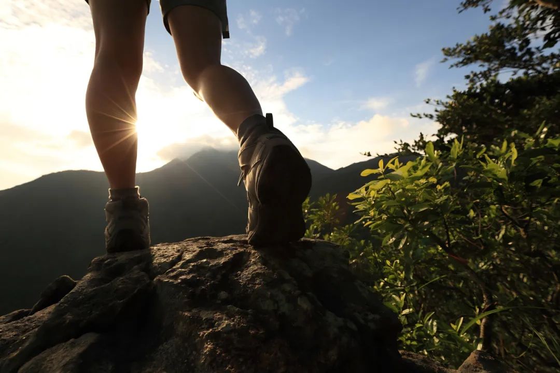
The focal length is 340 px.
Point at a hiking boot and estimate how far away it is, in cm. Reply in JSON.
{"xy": [272, 183], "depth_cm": 63.4}
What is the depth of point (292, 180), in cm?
64.8
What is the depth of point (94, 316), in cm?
57.6
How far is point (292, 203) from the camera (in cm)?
66.4
